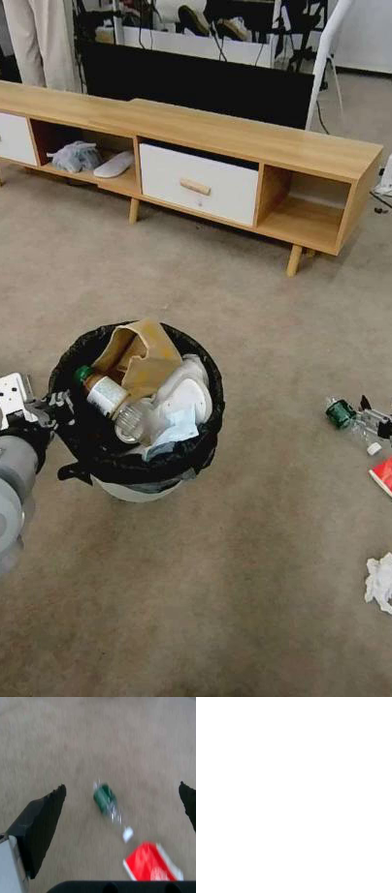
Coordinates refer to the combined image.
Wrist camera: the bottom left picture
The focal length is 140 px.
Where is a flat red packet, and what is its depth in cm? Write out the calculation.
Location: (150, 866)
Opposite edges: (123, 861), (171, 861)
Span in the image = 171 - 123 = 48 px
Actual span ≈ 12.5 cm
Depth = focal length × actual span / span in the image = 140 × 12.5 / 48 = 36.5 cm
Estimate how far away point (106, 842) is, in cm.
41.9
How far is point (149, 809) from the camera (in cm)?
49.7
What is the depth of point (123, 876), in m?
0.377
